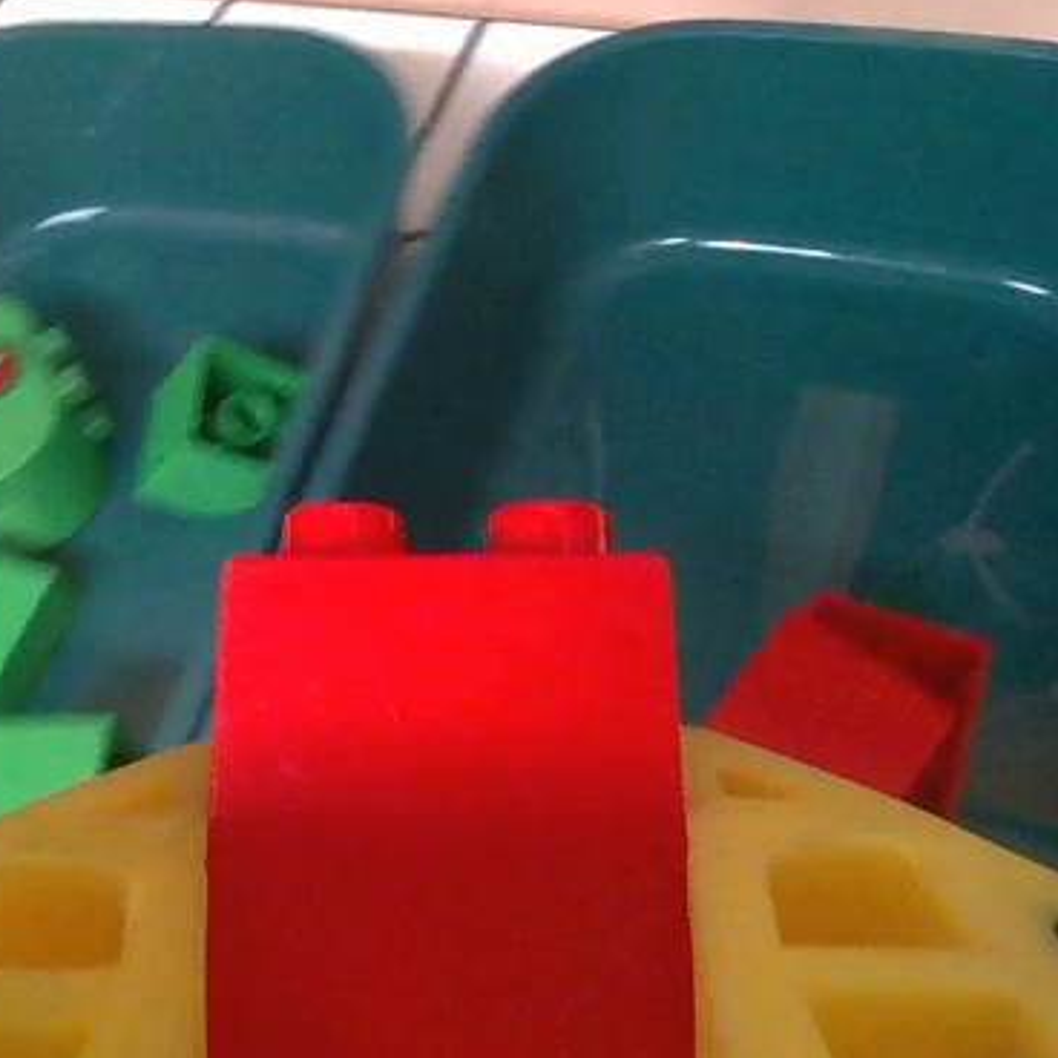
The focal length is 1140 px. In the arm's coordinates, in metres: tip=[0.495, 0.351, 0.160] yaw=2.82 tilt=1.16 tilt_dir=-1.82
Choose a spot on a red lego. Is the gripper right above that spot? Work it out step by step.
Red lego: at (447, 734)
Going straight down, the gripper lands at: (441, 807)
Gap right in the image ≈ 0.006 m
Gap up in the image ≈ -0.008 m (measured in the arm's xy plane; from this camera angle, the point appears above the landing spot)
Image right, in the arm's axes = (cos(yaw), sin(yaw)) = (cos(2.82), sin(2.82)) = (-0.949, 0.316)
Image up, in the arm's axes = (-sin(yaw), cos(yaw)) = (-0.316, -0.949)
Move = gap right × image right + gap up × image up = 0.006 × (-0.949, 0.316) + (-0.008) × (-0.316, -0.949) = (-0.003, 0.009) m
Goal = tip + move = (0.495, 0.351) + (-0.003, 0.009) = (0.492, 0.360) m
Distance to move = √((-0.003)² + 0.009²) = 0.009 m
Lined up (within 0.02 m)? 0.009 < 0.02, so yes
